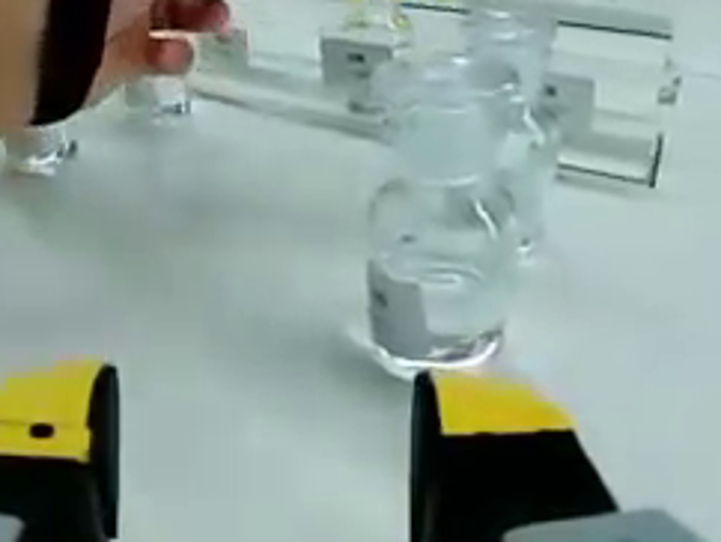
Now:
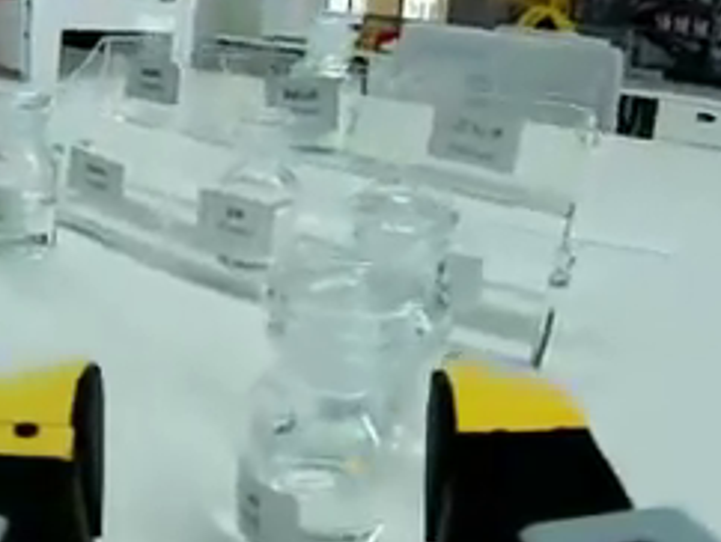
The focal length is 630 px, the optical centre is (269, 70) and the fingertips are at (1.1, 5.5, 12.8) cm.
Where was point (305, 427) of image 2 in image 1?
[429, 234]
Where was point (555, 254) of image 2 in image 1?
[661, 74]
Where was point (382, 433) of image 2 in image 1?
[501, 228]
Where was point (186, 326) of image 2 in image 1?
[315, 167]
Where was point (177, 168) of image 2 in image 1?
[298, 26]
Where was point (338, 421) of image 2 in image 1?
[460, 228]
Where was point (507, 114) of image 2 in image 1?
out of view
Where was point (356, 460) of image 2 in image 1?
[479, 262]
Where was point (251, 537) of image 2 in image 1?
[382, 342]
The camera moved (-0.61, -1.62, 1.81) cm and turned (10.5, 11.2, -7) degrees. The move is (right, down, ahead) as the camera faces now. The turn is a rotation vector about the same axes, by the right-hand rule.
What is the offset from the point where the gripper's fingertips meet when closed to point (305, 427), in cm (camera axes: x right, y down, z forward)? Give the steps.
In image 1: (429, 234)
Lens distortion: too large to triangulate
Depth by eye ~ 13.6 cm
Right of the camera ~ 0.9 cm
Down from the camera ~ 8.7 cm
From the fingertips = (right, down, depth) - fingertips = (0.9, 8.7, 13.6) - (1.1, 5.5, 12.8) = (-0.2, 3.2, 0.8) cm
Between the fingers? no
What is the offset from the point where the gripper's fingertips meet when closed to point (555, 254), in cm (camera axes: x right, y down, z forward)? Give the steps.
In image 1: (661, 74)
Lens distortion: too large to triangulate
Depth by eye ~ 27.9 cm
Right of the camera ~ 14.1 cm
Down from the camera ~ 9.1 cm
From the fingertips = (right, down, depth) - fingertips = (14.1, 9.1, 27.9) - (1.1, 5.5, 12.8) = (13.0, 3.6, 15.1) cm
Between the fingers? no
